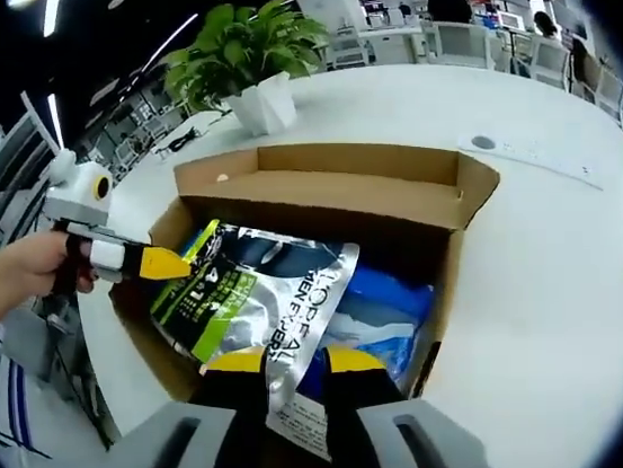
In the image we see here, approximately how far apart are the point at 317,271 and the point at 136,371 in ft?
0.958

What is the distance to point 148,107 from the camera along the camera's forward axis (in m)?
4.356

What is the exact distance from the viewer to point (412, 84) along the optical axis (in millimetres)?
496

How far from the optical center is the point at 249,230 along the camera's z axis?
20.6cm

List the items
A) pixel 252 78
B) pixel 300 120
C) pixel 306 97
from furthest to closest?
pixel 306 97 → pixel 300 120 → pixel 252 78

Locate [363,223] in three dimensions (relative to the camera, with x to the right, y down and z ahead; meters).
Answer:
(0.033, -0.007, 0.150)

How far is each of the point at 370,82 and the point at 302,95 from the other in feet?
0.731

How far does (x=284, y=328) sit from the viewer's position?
136mm

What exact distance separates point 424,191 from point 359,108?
0.345m

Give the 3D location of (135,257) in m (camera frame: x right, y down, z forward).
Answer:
(-0.149, 0.019, 0.161)

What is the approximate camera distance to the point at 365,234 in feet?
0.506

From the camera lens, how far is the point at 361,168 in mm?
288

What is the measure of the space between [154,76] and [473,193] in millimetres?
6904

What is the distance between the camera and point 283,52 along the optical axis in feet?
1.146

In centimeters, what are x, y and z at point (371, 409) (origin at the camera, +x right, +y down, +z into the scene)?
(1.9, 5.3, 5.6)

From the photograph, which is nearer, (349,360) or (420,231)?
(349,360)

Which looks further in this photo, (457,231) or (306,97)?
(306,97)

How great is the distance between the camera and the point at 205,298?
0.172 m

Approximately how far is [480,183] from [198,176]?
1.004ft

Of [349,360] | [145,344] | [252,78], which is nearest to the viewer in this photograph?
[349,360]

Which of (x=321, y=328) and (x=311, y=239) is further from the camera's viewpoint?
(x=311, y=239)

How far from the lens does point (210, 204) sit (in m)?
0.240

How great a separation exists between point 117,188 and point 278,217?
4.423ft
